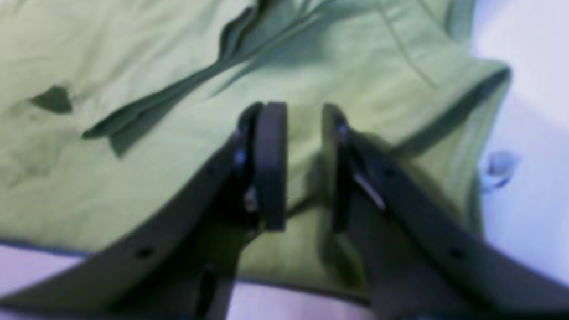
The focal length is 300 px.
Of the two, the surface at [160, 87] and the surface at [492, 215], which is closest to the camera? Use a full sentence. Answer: Between the surface at [160, 87] and the surface at [492, 215], the lens is nearest to the surface at [492, 215].
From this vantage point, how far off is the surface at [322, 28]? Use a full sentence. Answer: The camera sees the surface at [322, 28] at a depth of 14.4 cm.
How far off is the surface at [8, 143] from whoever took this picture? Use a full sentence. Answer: Measured from the camera, the surface at [8, 143] is 25.1 cm away.
